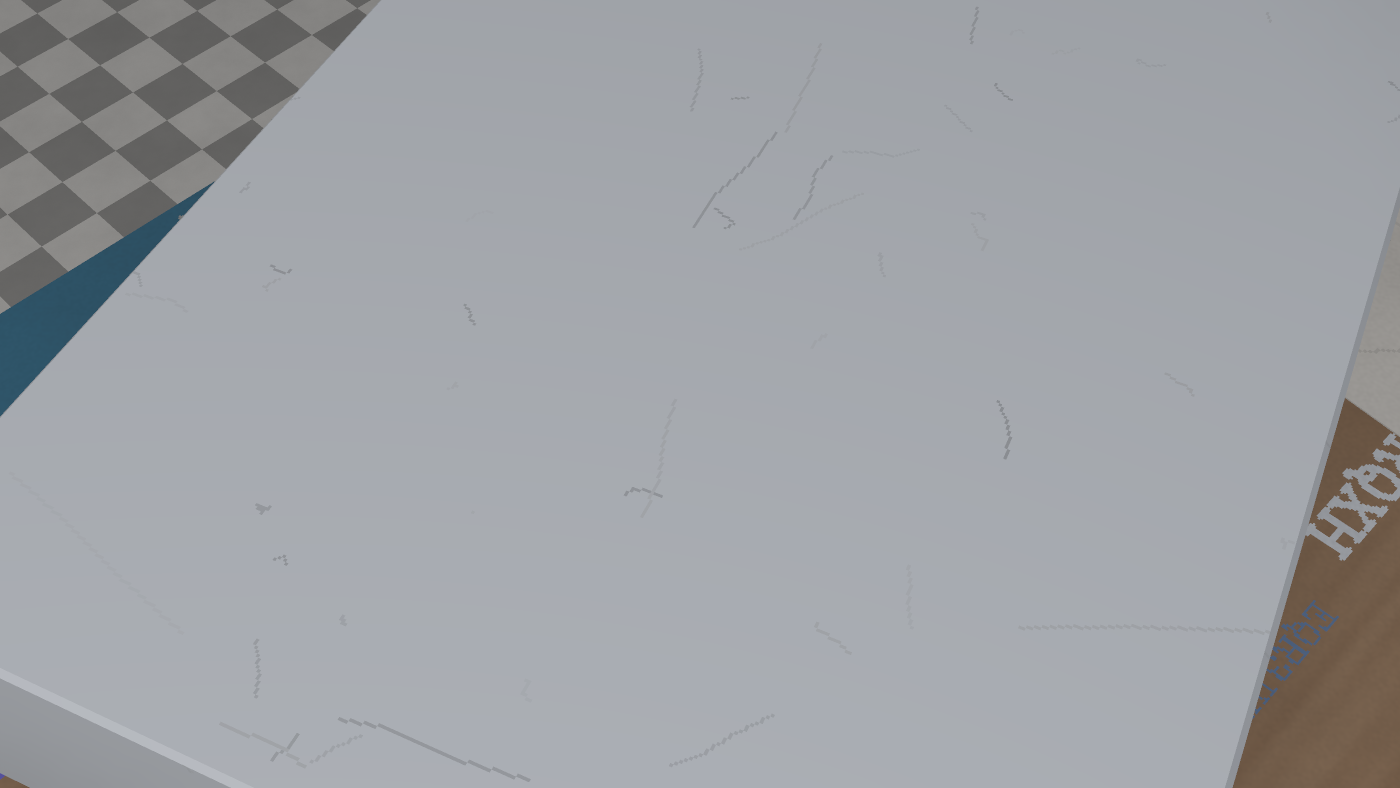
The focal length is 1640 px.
closest between the point at column 650, row 186 and the point at column 768, row 682 = point at column 768, row 682
3D distance between the point at column 194, row 720 and the point at column 1049, row 295 (inches) = 5
straight-line distance the point at column 235, row 239 to the point at column 364, row 7 (inches) = 56
nearest pick (the point at column 364, row 7, the point at column 235, row 239) = point at column 235, row 239
distance from camera to the point at column 702, row 624 (inches) = 7
measured depth of the point at column 194, row 720 (inches) = 7
the point at column 1049, row 295 camera distance (inches) = 8
